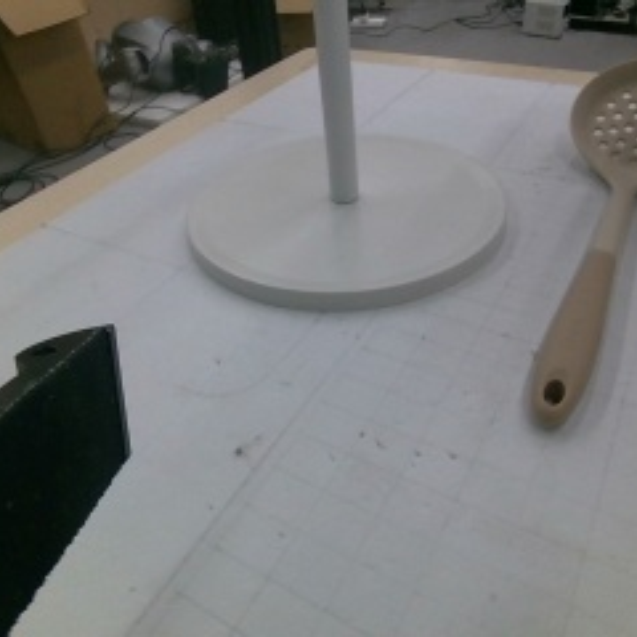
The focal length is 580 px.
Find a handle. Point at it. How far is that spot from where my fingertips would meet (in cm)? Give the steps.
Where the fingertips would meet: pixel (391, 356), depth ≈ 11.4 cm
Handle: pixel (571, 343), depth ≈ 26.4 cm
Forward = object depth − fingertip depth = 26.4 − 11.4 = 15.0 cm
Right of the fingertips ≈ 9.6 cm
Down from the fingertips ≈ 0.4 cm
Straight-line distance = √(forward² + right² + down²) = √(15.0² + 9.6² + 0.4²) = 17.8 cm
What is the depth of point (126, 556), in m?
0.214
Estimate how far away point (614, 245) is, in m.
0.337
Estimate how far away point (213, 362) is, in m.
0.290
